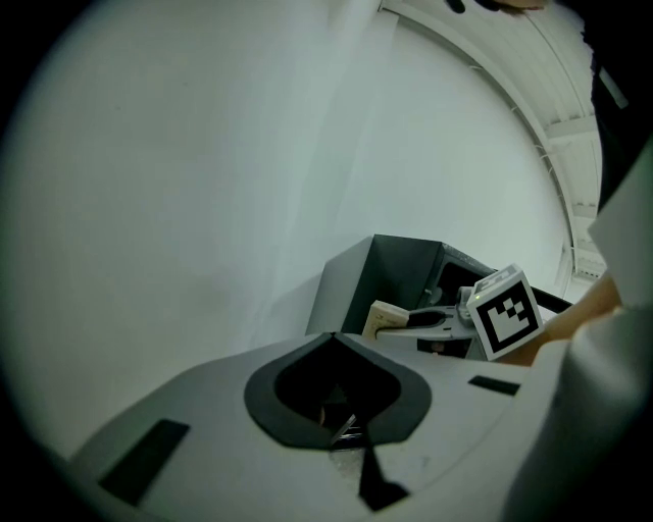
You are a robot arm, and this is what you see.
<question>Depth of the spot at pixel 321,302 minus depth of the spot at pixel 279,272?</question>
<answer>Depth-wise, the spot at pixel 321,302 exceeds the spot at pixel 279,272 by 5.0 inches.</answer>
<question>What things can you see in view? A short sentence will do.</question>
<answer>I can see a white wall, a dark boxy object, a cube with a black-and-white pattern, a small cream-coloured block-like piece, part of a person's arm, and a pale surface with a black-rimmed opening and black patches.</answer>
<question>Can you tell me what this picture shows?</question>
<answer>It's a fisheye view of a white surface with a black-rimmed opening in it, with a dark boxy object, a gripper-like device bearing a black-and-white marker cube and part of someone's arm behind it, against a plain white wall.</answer>
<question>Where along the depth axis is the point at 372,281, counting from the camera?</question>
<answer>Looking through the camera, the point at 372,281 is about 21.6 inches away.</answer>
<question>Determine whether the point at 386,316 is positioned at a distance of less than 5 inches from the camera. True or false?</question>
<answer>False</answer>
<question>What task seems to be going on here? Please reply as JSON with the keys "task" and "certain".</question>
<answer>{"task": "someone seems to be using a hand-held gripper with a marker cube near a dark boxy object, but the exact goal isn't clear", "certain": false}</answer>
